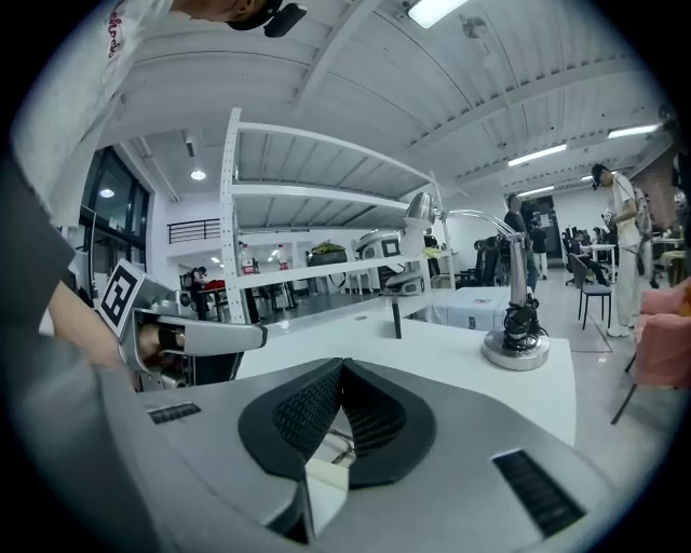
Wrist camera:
Which has more distance from the camera: the spot at pixel x=411, y=131 or the spot at pixel x=381, y=164?
Answer: It's the spot at pixel x=411, y=131.
Please determine how far apart the spot at pixel x=438, y=314 and the spot at pixel x=240, y=334 are.
Answer: Approximately 1.169 m.
What's the z-distance of the spot at pixel x=466, y=175 from the camera?
Answer: Close to 3.085 m.
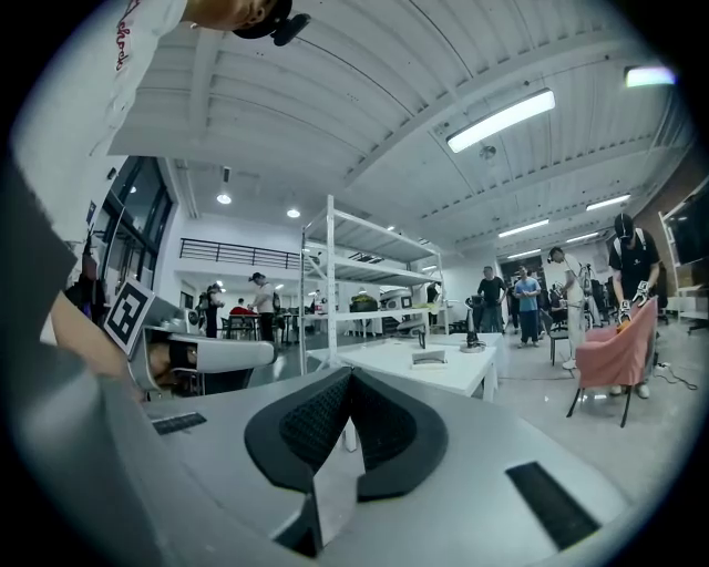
Which has more distance from the camera: the spot at pixel x=380, y=151 or the spot at pixel x=304, y=181?
Answer: It's the spot at pixel x=304, y=181.
Please determine how far apart the spot at pixel x=489, y=337 and the spot at pixel x=304, y=181 are.
Answer: Approximately 3.108 m.
What's the z-distance of the spot at pixel x=450, y=196 from the camera?
Answer: Close to 2.574 m.
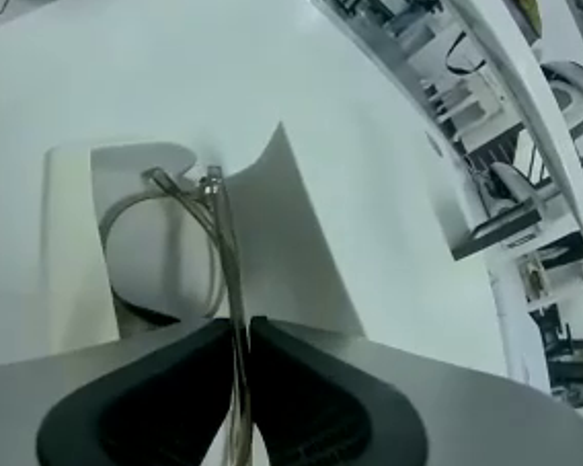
Which has more distance from the camera: the spot at pixel x=81, y=245 or the spot at pixel x=475, y=3?
Answer: It's the spot at pixel x=475, y=3.
Please determine how far apart the spot at pixel x=469, y=191 and the spot at pixel x=423, y=272 are.
Answer: Approximately 1.212 m.
What's the z-distance of the spot at pixel x=423, y=272 from the camera?
Answer: Close to 0.305 m.
